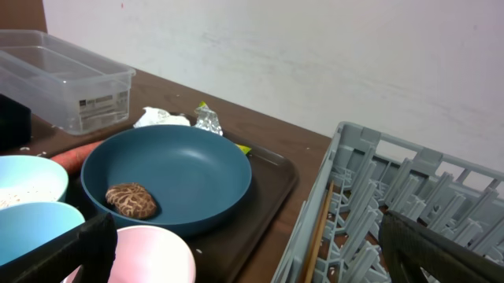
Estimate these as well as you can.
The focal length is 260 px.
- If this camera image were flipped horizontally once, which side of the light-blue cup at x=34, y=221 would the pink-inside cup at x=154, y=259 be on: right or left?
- left
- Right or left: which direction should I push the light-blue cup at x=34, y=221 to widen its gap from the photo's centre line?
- left
